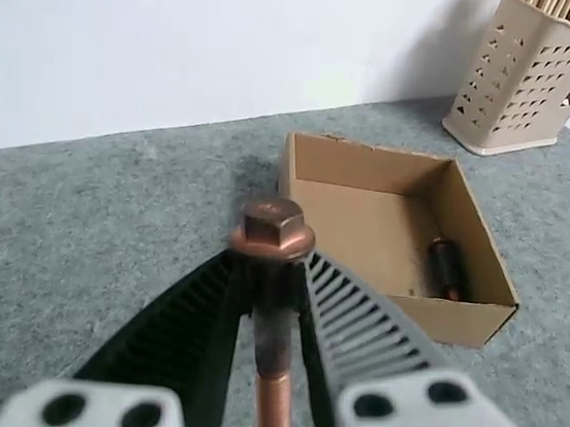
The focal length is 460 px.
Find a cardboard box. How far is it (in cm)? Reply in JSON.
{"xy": [365, 162], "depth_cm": 41.0}
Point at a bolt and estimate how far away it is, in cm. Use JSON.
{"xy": [274, 229], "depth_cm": 10.9}
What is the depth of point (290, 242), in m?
0.11
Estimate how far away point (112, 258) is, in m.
0.33
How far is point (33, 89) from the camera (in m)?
0.36
